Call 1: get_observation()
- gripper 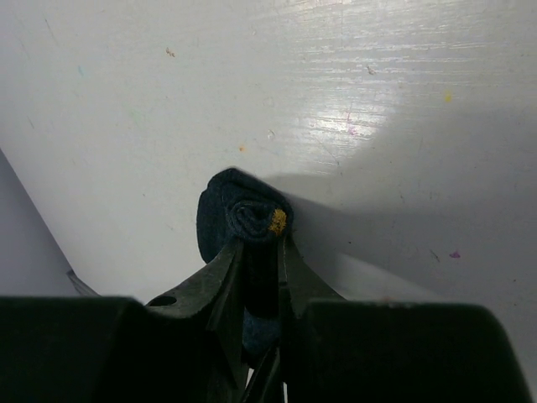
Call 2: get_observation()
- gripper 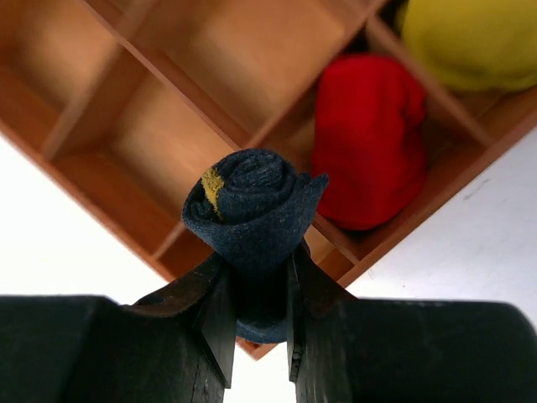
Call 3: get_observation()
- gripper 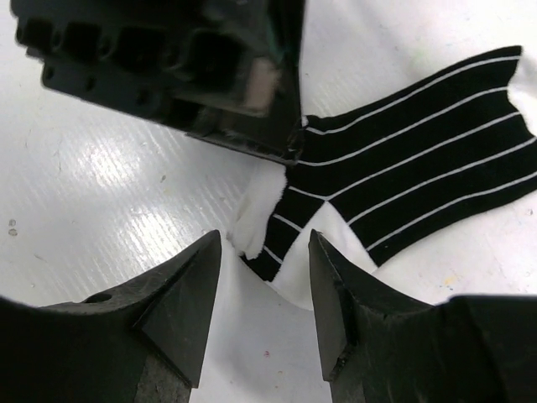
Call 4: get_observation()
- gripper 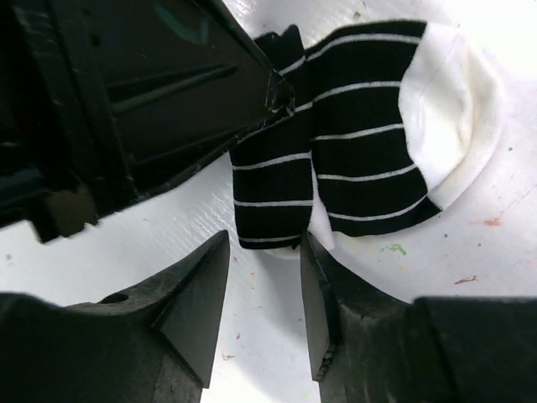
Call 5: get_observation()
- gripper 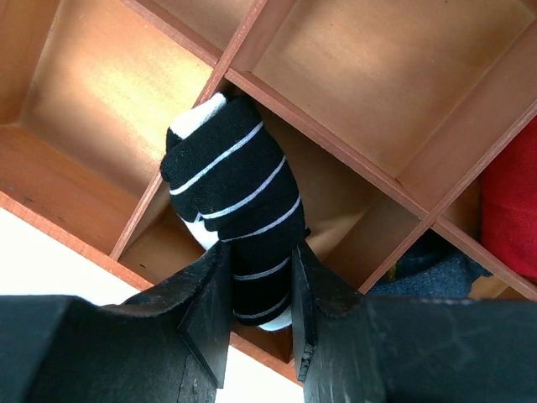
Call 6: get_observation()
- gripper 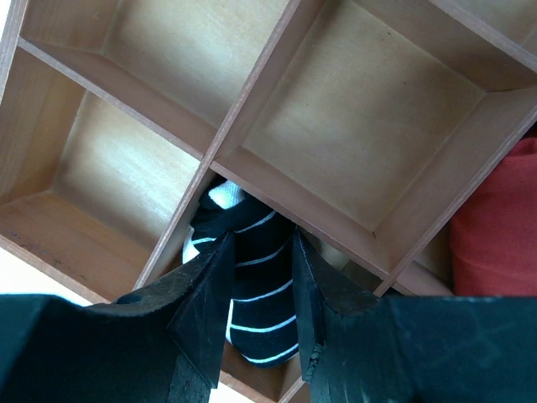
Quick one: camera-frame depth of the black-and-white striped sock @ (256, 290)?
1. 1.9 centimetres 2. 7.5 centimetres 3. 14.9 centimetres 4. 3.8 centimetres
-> 3
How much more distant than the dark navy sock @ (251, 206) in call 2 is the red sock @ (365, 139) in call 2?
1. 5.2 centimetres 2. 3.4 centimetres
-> 1
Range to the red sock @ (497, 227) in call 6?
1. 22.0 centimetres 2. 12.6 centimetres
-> 2
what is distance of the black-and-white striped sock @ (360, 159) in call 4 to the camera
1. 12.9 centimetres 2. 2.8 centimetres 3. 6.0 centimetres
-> 1
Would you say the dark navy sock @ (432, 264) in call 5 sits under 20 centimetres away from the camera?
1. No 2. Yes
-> 2
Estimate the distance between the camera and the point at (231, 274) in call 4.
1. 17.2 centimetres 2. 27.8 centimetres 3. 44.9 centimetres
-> 1
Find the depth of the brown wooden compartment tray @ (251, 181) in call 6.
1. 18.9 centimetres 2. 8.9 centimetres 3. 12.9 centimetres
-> 3
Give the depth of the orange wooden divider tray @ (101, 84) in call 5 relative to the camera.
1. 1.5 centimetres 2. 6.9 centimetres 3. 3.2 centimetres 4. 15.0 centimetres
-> 4
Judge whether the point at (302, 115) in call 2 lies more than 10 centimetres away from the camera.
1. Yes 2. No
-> 1
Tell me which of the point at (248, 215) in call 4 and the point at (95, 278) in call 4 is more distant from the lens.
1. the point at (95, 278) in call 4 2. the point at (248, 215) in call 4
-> 1
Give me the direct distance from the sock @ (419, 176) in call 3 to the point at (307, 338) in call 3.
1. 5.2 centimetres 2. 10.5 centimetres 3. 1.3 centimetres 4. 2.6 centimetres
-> 2
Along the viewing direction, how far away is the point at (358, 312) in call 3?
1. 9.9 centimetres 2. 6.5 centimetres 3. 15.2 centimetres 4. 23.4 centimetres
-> 2
